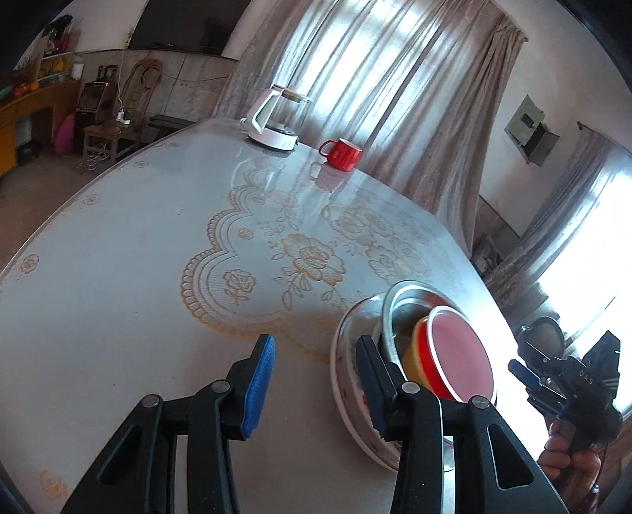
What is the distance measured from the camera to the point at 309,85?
4.358 ft

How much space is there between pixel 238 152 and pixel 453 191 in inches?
71.35

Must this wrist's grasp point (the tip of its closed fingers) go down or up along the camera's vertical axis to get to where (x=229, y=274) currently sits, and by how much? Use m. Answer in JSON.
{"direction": "up", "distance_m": 0.036}

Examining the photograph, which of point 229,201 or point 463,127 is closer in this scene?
point 229,201

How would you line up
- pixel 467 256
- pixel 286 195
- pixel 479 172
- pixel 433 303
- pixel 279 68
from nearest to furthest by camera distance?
pixel 433 303 → pixel 286 195 → pixel 279 68 → pixel 479 172 → pixel 467 256

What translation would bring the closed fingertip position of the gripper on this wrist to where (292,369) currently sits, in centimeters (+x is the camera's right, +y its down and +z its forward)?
(-1.8, 4.3, 6.1)

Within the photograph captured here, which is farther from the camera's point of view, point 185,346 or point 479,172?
point 479,172

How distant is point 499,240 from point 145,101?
3829mm

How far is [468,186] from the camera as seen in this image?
1.641 m

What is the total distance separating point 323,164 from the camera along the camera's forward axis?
66.0 centimetres

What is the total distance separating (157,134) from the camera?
4.351 feet

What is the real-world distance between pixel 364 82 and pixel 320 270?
5.649 ft

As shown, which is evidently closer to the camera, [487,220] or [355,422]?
[355,422]

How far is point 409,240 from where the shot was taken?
53.9 cm

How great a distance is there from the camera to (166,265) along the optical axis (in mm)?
200

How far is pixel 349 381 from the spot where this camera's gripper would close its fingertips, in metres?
0.058

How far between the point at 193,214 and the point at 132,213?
7.9 cm

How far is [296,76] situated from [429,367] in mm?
1857

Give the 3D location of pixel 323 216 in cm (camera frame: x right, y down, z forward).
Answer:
(1.6, -10.2, 41.3)

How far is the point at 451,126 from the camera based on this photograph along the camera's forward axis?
1375 millimetres

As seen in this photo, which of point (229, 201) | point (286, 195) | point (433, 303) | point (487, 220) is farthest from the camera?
point (487, 220)

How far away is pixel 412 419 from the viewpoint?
0.061 metres

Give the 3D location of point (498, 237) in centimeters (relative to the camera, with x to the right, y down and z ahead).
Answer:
(220.8, -46.5, 226.2)

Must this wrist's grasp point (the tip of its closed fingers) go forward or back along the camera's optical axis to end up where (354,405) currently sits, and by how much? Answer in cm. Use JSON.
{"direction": "forward", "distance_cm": 2.2}

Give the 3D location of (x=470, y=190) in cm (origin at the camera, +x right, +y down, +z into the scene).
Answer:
(132.0, -72.2, 165.1)

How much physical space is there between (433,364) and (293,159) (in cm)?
56.4

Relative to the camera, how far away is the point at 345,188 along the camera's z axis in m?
0.578
